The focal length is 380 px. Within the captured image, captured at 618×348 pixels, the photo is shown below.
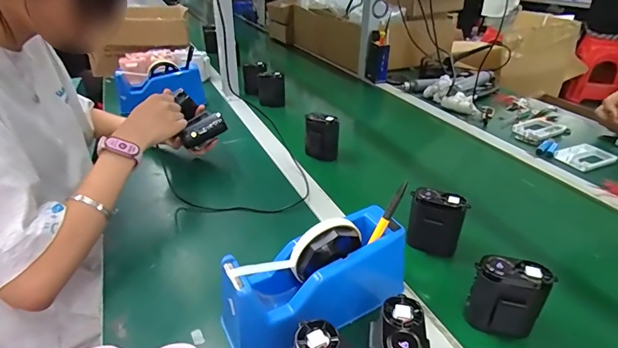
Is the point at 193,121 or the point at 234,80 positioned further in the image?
the point at 234,80

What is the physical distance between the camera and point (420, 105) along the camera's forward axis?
3.408 feet

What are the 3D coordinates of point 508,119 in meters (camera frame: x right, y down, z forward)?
(0.496, -0.134, 0.945)

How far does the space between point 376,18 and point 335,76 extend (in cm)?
56.8

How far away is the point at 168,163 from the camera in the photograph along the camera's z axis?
0.688 metres

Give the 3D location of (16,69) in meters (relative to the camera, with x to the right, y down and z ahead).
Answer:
(-0.429, -0.153, 0.557)

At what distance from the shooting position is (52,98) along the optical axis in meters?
0.633

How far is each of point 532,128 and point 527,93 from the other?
2.304 ft

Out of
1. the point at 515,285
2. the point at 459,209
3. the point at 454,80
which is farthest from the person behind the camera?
the point at 454,80

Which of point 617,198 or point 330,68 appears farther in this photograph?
point 330,68

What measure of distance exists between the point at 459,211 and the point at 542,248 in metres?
0.316

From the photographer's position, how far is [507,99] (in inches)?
42.07

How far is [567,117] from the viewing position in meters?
0.960

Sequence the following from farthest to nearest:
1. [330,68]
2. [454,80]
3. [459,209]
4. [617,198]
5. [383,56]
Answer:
[330,68] > [383,56] > [454,80] > [617,198] > [459,209]

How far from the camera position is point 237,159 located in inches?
34.27

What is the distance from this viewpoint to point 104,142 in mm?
511

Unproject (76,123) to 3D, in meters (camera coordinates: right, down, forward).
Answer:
(-0.423, -0.093, 0.692)

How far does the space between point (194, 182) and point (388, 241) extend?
0.465 metres

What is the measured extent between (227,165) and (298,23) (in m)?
1.079

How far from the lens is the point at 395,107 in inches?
46.75

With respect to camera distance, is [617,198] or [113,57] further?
[113,57]

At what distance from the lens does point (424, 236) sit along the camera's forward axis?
51.3 cm

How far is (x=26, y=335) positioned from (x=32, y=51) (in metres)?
0.414
